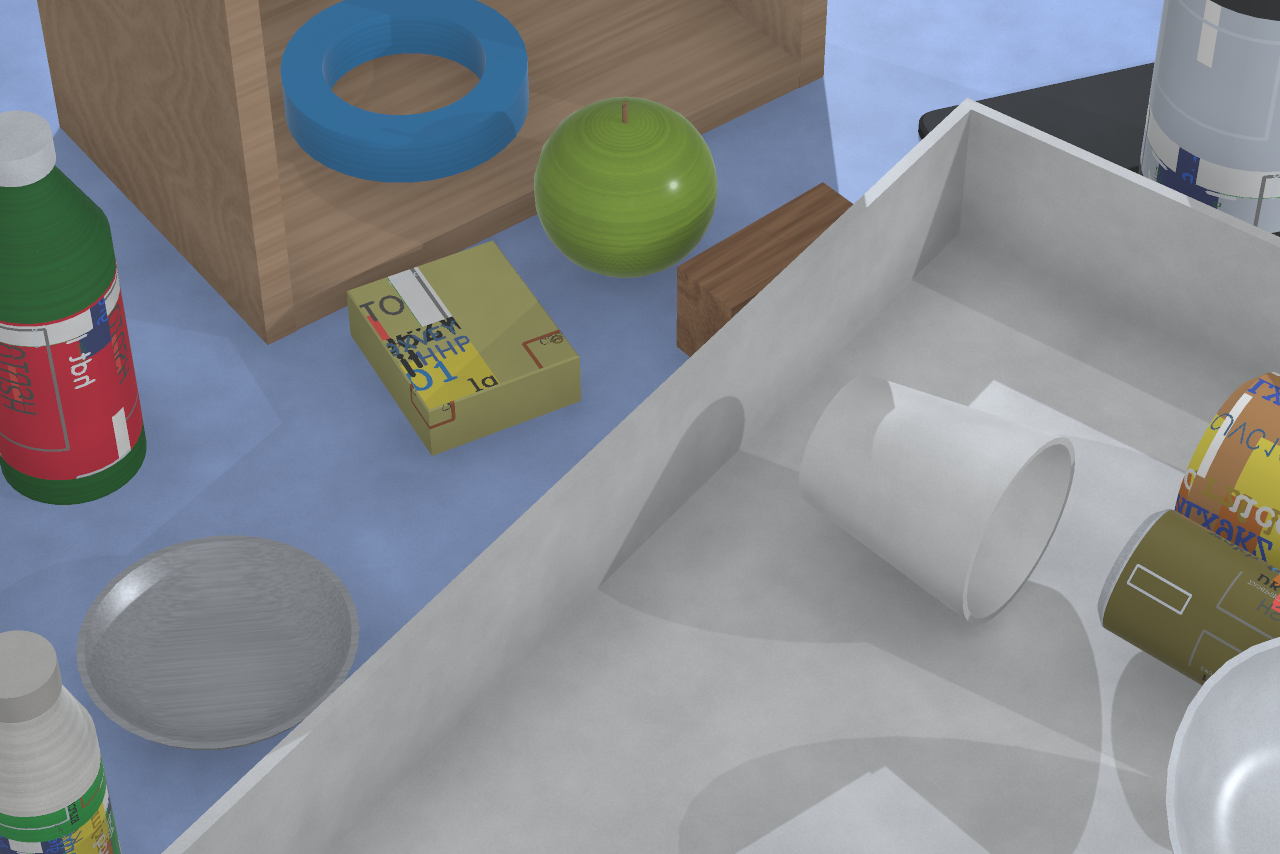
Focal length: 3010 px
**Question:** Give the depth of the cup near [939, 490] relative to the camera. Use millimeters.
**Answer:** The cup near [939, 490] sits about 1154mm away.

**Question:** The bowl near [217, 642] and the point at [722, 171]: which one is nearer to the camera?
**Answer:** The closer one is the bowl near [217, 642].

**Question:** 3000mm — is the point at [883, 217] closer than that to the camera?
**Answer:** Yes.

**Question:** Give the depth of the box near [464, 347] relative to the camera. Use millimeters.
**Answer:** The box near [464, 347] sits about 1276mm away.

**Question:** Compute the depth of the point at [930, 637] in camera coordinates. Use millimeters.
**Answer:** 1193mm.

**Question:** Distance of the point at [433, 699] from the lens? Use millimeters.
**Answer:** 1136mm or so.

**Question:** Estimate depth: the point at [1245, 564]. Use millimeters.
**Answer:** Roughly 1140mm from the viewpoint.

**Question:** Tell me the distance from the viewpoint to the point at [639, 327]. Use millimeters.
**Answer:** Around 1325mm.

